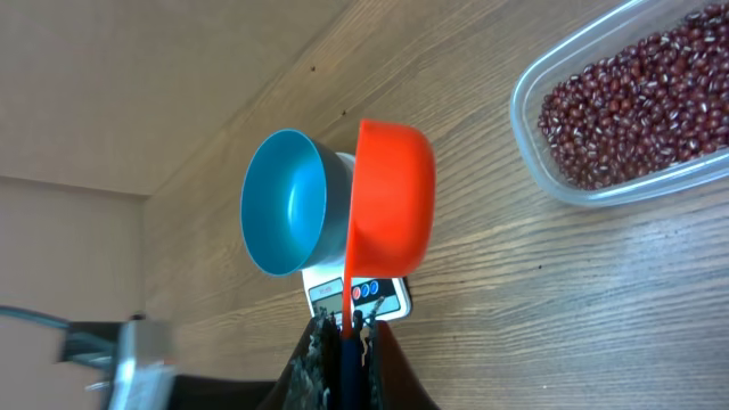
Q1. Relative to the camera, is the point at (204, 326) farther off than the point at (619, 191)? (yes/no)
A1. yes

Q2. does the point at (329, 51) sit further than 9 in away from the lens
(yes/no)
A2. yes

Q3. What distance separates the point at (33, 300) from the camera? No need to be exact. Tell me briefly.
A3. The distance from the camera to the point at (33, 300) is 32 in.

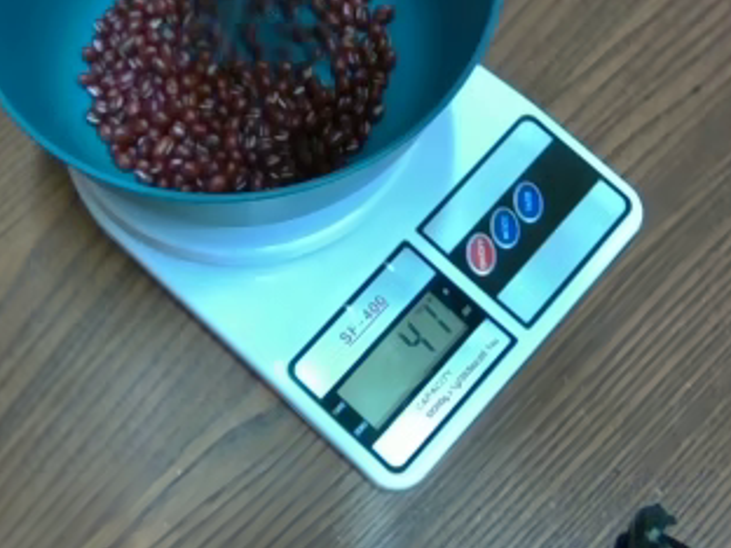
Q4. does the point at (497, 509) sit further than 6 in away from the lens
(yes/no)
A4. yes

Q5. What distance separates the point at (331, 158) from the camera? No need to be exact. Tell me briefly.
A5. The distance from the camera to the point at (331, 158) is 11 in.

